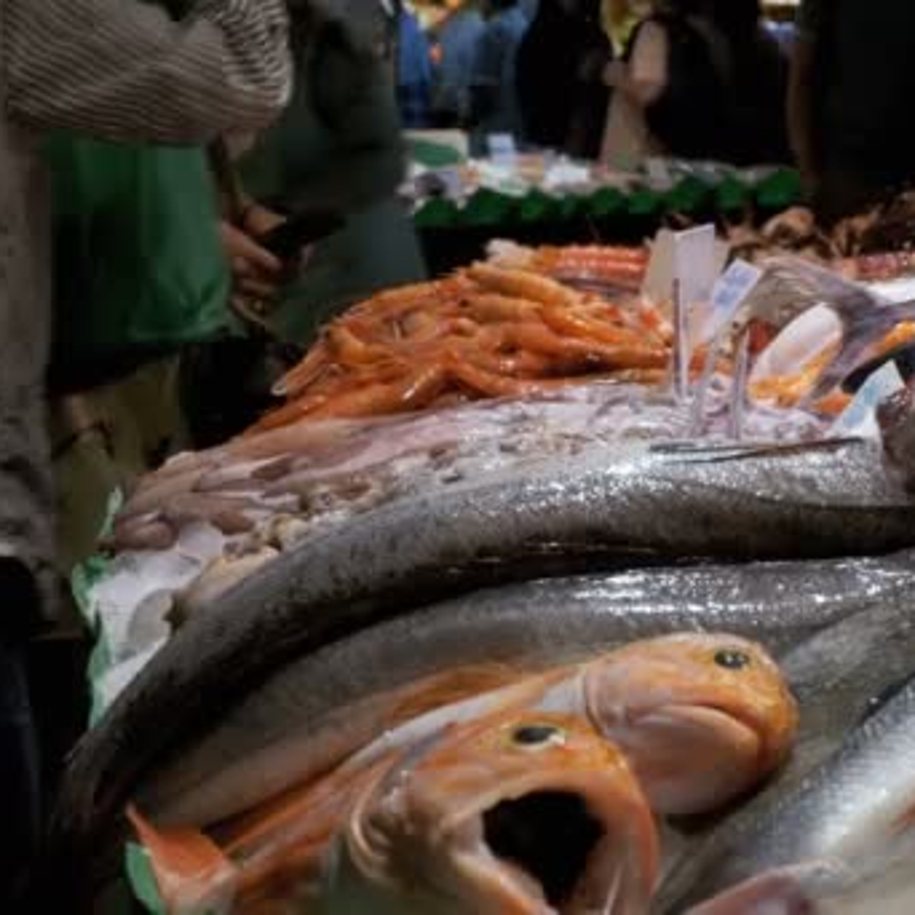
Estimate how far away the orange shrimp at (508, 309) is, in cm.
353.1
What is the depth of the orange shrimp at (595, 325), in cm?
335.4
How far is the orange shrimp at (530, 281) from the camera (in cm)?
366.0
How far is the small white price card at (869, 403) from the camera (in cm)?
215.0
